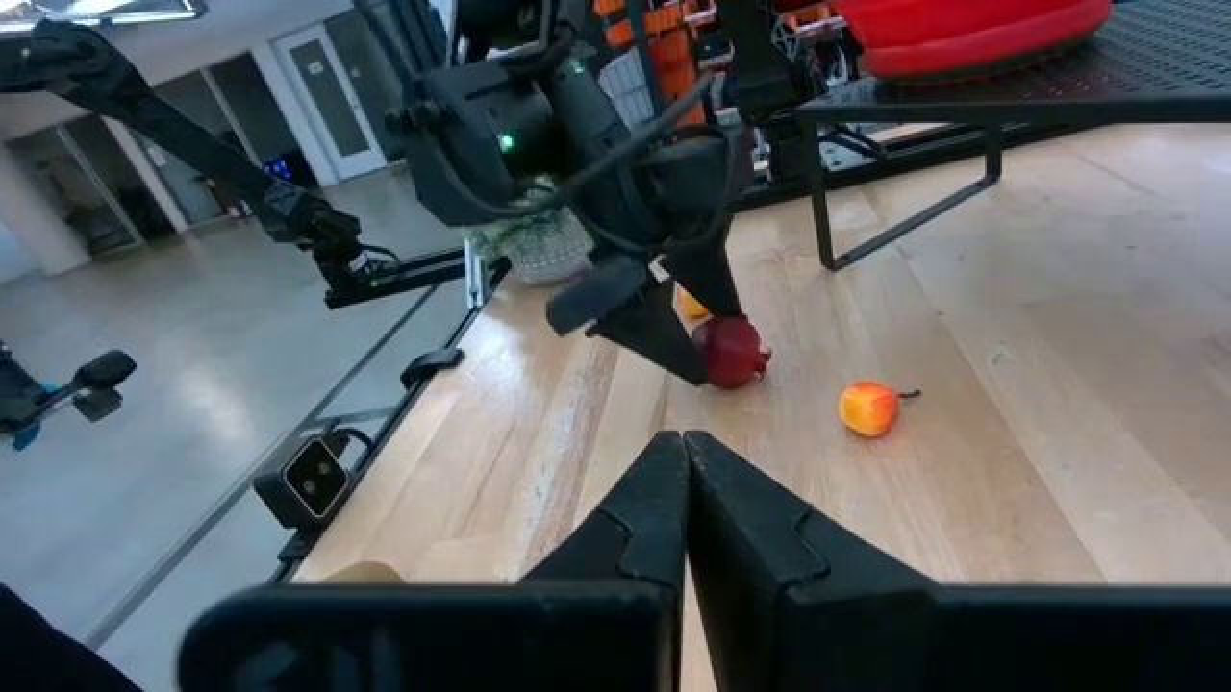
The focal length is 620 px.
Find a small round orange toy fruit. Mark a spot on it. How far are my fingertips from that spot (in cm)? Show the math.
Where the fingertips would meet: at (678, 456), depth ≈ 10.9 cm
Small round orange toy fruit: at (870, 404), depth ≈ 33.1 cm
Forward = object depth - fingertip depth = 33.1 - 10.9 = 22.2 cm
Right of the fingertips ≈ 12.4 cm
Down from the fingertips ≈ 1.0 cm
Distance = √(forward² + right² + down²) = √(22.2² + 12.4² + 1.0²) = 25.4 cm
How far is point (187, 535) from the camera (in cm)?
205.8
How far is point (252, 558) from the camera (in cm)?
184.7
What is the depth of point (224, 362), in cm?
347.7
